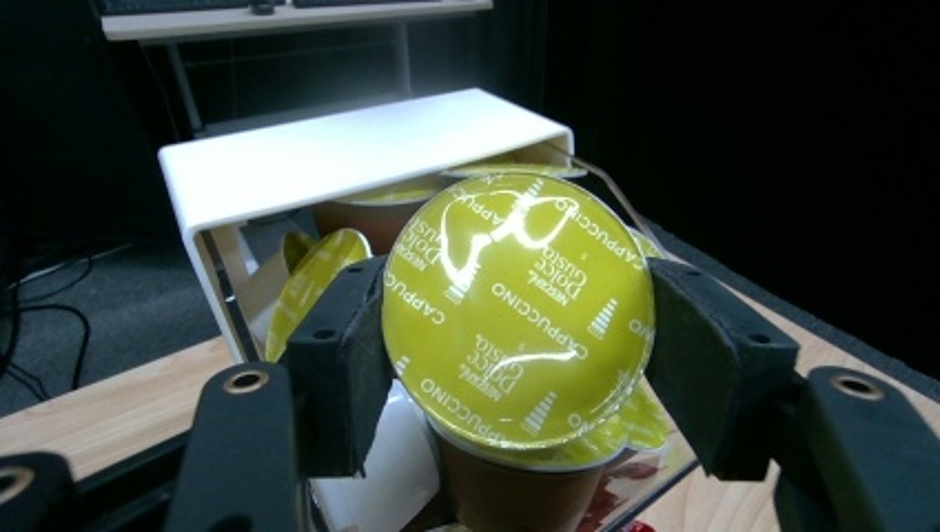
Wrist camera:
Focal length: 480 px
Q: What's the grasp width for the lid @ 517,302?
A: around 0.050 meters
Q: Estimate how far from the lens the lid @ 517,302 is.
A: around 0.088 meters
